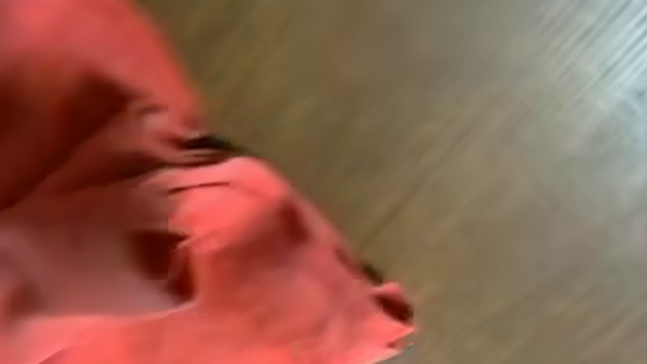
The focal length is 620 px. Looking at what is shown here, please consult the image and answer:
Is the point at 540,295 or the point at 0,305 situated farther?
the point at 540,295

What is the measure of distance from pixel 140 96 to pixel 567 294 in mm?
119

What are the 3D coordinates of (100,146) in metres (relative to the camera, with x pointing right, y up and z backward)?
(-0.049, 0.008, -0.133)

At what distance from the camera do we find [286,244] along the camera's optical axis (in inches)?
5.78

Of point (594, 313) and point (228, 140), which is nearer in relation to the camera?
point (228, 140)

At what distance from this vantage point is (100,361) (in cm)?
16.2

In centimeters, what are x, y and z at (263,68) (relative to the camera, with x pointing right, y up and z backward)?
(-1.3, 2.5, -13.6)

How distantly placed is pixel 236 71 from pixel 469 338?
0.313ft

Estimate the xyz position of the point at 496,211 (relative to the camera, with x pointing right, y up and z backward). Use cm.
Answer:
(4.2, -0.7, -15.5)

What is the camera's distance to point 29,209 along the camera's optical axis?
132 mm

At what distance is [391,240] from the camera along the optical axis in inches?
6.15

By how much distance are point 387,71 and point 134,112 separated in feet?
0.18

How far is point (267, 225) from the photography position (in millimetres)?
145

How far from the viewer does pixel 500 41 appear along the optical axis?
5.40 inches

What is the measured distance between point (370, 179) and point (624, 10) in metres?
0.07

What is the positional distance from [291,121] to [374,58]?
0.02 meters

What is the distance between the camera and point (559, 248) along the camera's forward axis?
0.525 feet

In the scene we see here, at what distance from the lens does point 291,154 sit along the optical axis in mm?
145

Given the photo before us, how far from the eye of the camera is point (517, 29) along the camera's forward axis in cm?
13.6

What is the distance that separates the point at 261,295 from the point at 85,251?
0.04 m

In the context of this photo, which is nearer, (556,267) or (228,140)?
(228,140)
